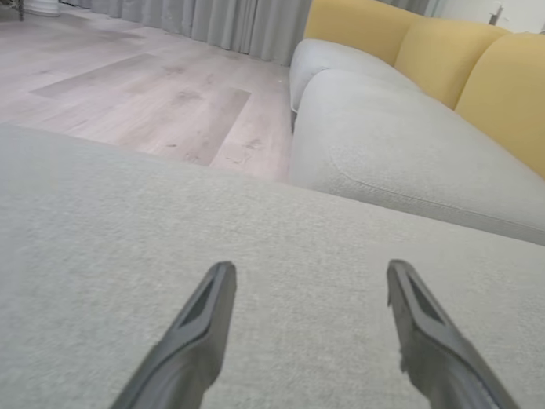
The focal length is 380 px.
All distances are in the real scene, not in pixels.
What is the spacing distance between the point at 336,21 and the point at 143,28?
66.60 inches

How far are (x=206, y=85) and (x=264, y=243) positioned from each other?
2.093 m

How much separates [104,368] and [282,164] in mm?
1304

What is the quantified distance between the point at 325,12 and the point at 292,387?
285.1cm

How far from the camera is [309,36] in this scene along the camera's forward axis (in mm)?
2773

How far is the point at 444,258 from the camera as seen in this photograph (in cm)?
32.1

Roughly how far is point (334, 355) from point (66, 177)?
255mm

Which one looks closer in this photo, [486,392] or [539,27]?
[486,392]

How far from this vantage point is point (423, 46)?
2080 mm

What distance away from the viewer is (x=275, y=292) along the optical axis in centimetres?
23.8

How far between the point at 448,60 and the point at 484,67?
309 millimetres

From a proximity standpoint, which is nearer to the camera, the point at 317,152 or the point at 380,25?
the point at 317,152

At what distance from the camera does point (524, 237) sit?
0.588 metres

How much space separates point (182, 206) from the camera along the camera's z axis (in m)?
0.314

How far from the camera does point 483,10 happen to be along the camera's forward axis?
85.88 inches

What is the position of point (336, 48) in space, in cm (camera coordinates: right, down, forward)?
(36.2, -86.8, 219.6)

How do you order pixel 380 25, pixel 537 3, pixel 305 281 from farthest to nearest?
pixel 380 25 → pixel 537 3 → pixel 305 281

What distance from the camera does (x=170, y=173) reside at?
37.8cm

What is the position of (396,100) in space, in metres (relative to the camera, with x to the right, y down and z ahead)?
(0.349, -0.291, 1.080)

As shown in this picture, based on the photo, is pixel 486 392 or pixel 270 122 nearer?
pixel 486 392

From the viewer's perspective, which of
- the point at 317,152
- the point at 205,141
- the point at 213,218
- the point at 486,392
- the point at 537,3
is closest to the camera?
the point at 486,392

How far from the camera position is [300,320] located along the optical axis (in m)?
0.219

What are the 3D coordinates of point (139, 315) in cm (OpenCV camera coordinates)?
(-7.0, 5.9, 20.3)
